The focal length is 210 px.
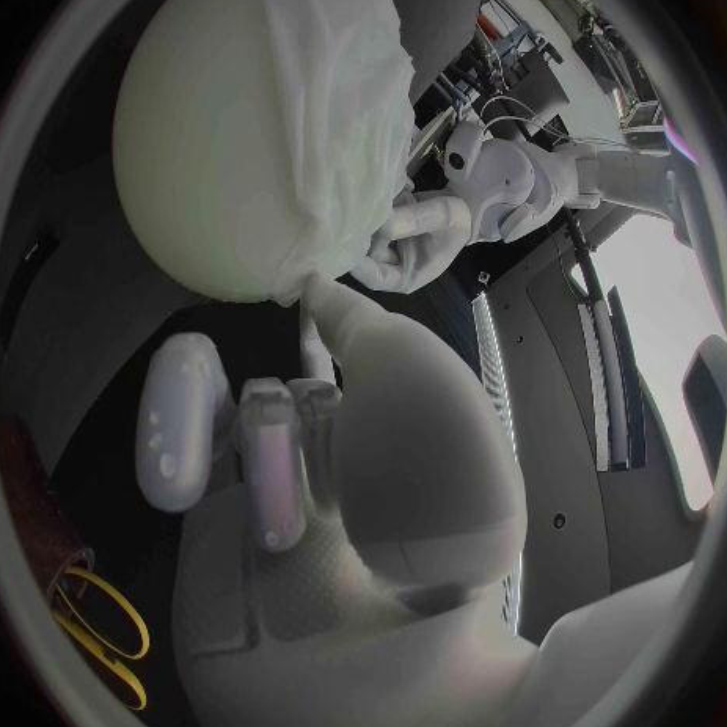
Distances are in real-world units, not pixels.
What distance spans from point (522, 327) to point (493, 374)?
495mm

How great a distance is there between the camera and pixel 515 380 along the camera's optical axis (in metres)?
1.56

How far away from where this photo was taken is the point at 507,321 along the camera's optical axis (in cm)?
195.8

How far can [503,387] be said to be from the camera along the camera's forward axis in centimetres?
163.1

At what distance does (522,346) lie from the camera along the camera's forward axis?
1.65 m

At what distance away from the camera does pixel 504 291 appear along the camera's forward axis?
221.2 centimetres

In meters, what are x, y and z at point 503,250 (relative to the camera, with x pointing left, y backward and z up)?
(-1.771, -2.193, 1.129)

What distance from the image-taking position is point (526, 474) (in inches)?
43.07

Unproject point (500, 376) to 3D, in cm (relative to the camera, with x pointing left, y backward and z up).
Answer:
(-125.6, -171.7, -9.6)

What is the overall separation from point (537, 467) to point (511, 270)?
6.678 feet

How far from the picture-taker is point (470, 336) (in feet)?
6.58

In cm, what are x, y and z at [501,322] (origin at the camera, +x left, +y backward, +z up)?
(-152.4, -203.6, 35.3)

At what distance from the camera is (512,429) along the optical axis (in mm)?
1366

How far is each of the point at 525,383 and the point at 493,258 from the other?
154.0cm

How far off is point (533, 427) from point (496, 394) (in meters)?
0.45

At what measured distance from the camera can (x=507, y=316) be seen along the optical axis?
78.36 inches
